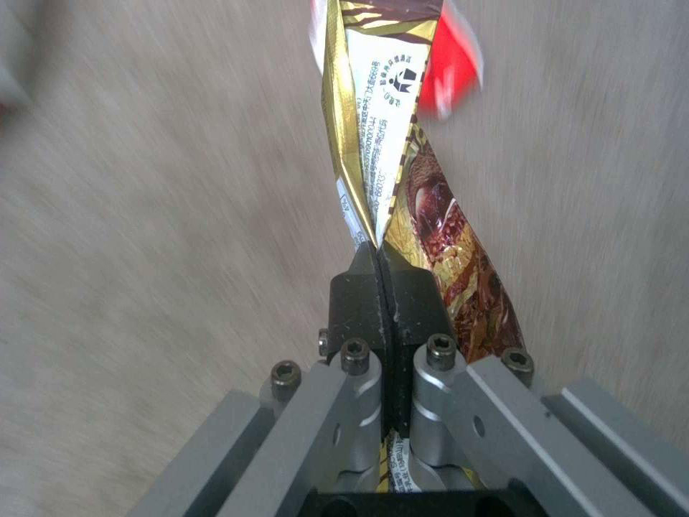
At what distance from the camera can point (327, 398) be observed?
77 millimetres

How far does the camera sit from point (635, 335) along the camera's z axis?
299 millimetres

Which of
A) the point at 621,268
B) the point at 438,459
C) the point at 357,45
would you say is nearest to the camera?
the point at 438,459

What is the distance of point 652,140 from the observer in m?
0.331

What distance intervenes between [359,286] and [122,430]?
262 millimetres

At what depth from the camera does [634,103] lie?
0.337m

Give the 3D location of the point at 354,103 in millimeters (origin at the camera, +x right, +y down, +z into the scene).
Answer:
(4, -48, 143)

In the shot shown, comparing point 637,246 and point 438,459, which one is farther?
point 637,246

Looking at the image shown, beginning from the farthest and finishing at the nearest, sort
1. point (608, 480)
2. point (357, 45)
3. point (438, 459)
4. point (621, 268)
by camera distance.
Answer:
1. point (621, 268)
2. point (357, 45)
3. point (438, 459)
4. point (608, 480)

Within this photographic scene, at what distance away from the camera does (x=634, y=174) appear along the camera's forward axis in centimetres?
32.5

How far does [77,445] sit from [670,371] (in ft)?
1.621

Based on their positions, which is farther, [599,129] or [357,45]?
[599,129]

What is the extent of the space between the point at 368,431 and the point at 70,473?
300 millimetres

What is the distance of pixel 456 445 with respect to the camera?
0.313 ft

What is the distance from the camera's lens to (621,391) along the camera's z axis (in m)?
0.289

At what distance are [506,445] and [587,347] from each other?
28.7cm

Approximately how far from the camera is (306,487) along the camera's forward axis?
0.067 meters

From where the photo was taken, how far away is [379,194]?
0.139 meters

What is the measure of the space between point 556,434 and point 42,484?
36.0 centimetres

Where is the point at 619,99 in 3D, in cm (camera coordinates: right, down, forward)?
(26.9, -11.7, 33.7)

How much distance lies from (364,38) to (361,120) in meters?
0.026

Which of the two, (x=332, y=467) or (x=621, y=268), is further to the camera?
(x=621, y=268)

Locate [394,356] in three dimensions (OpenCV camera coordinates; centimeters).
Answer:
(1.5, 2.2, 10.6)
